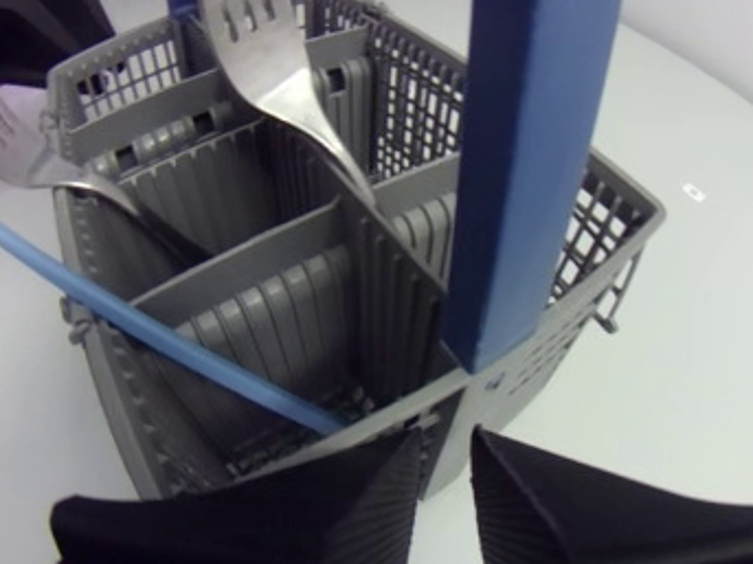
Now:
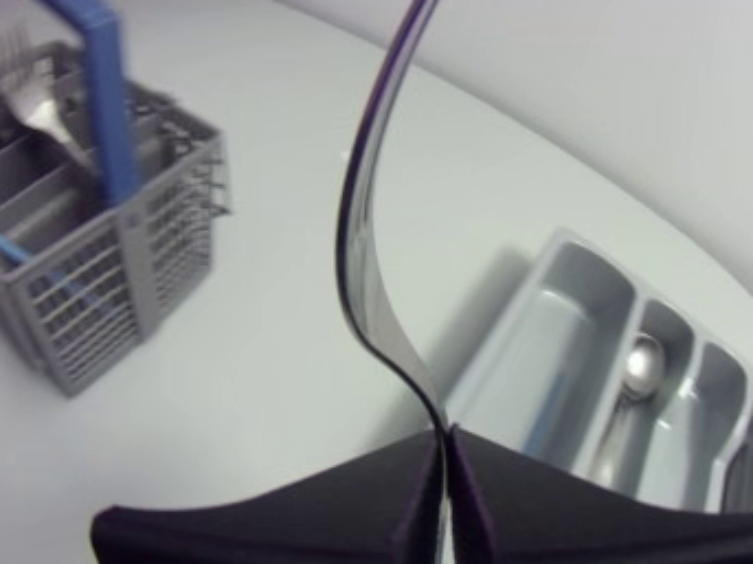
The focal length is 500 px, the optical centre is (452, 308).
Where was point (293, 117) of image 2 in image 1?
[610, 127]
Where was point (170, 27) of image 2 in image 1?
out of view
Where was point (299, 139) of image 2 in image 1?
[627, 158]
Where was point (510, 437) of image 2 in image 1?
out of view
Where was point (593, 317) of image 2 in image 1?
out of view
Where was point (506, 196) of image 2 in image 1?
out of view
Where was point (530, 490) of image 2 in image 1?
on the gripper
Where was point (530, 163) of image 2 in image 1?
out of view
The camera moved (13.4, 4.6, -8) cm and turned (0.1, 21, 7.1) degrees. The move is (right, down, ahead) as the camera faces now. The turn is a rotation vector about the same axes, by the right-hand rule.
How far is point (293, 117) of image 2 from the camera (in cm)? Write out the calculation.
In image 1: (610, 127)
Lens distortion: too large to triangulate
Depth by eye ≈ 47.7 cm
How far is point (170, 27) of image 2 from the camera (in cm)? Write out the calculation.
In image 1: out of view, so can't triangulate
Depth by eye ≈ 52.9 cm
